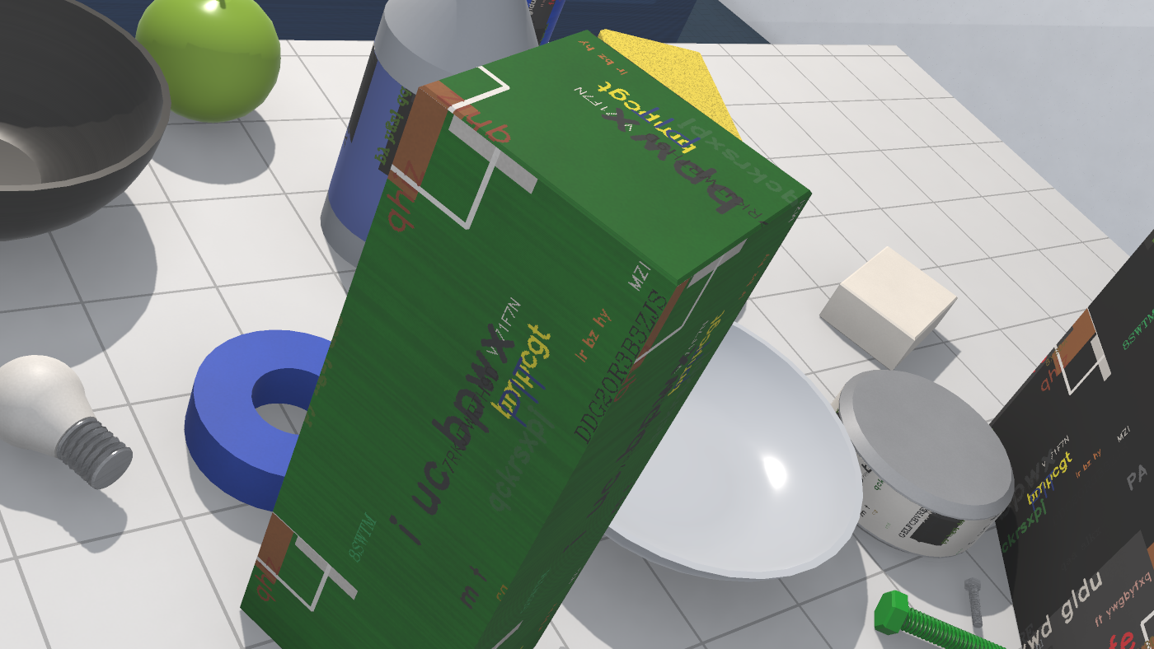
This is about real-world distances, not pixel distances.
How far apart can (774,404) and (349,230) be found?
197mm

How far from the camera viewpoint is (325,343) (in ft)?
1.552

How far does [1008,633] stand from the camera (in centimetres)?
52.4

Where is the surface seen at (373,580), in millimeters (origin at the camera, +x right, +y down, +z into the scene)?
(-57, 72, 354)

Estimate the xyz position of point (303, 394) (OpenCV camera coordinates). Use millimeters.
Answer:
(-101, 26, 467)

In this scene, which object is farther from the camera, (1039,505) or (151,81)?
(1039,505)

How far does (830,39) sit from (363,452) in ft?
9.701

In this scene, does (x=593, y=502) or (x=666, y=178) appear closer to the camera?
(x=666, y=178)

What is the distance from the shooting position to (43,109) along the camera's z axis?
0.522 metres

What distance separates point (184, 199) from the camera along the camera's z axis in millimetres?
532

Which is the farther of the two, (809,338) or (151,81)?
(809,338)

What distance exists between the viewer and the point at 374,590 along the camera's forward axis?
1.167 ft

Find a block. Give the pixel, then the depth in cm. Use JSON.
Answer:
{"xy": [888, 307], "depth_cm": 63.2}

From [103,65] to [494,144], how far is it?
0.311m

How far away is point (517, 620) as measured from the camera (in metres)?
0.367

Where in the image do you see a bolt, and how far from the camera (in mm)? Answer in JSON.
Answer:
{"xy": [974, 600], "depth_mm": 525}

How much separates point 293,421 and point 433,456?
0.525 ft

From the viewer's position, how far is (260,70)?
1.811ft

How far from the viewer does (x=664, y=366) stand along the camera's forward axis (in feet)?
0.986
